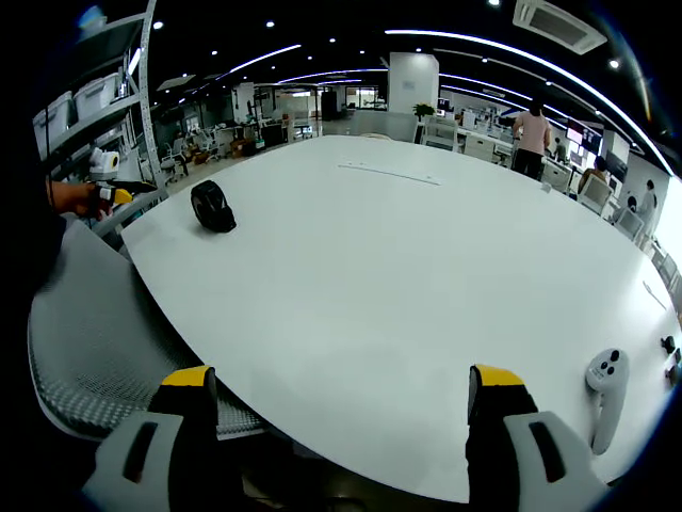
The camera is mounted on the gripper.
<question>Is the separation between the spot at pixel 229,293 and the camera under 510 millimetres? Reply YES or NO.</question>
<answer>YES.</answer>
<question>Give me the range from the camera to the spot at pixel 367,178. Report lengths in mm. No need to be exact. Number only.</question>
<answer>541</answer>
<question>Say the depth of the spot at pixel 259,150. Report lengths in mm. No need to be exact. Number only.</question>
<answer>4314</answer>
